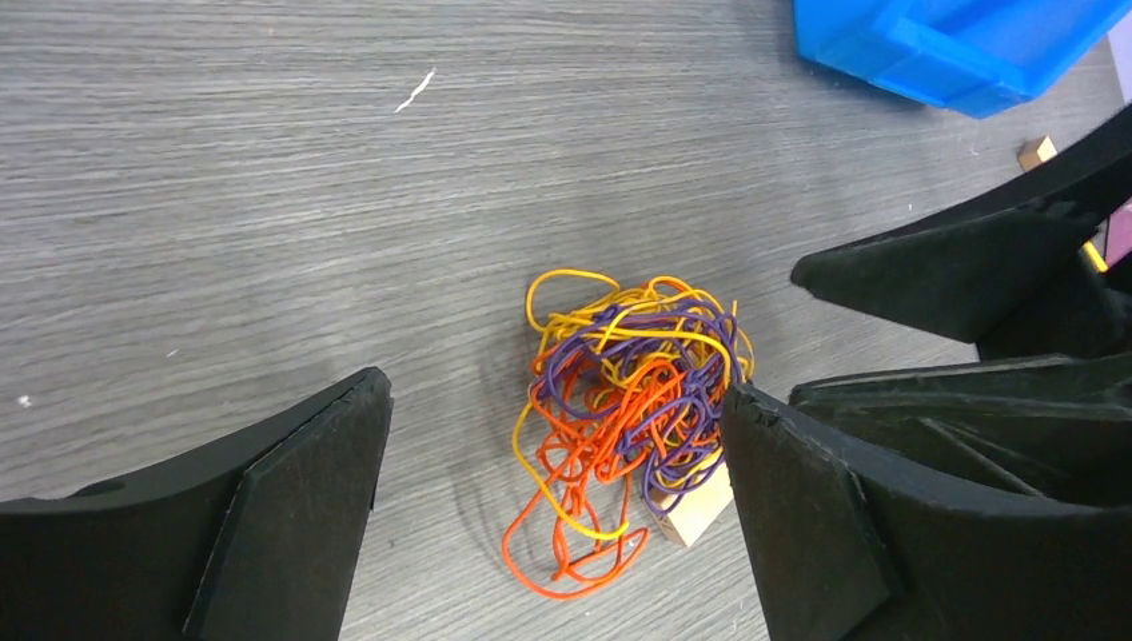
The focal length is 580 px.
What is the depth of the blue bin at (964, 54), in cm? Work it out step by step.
True size ≈ 15.3 cm
Opposite edges: (809, 58), (1077, 58)
Size in pixels = 1077 - 809 = 268 px
Depth = focal length * true size / size in pixels = 580 * 15.3 / 268 = 33.1 cm
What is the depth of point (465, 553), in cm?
21.0
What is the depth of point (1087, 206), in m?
0.182
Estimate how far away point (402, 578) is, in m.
0.200
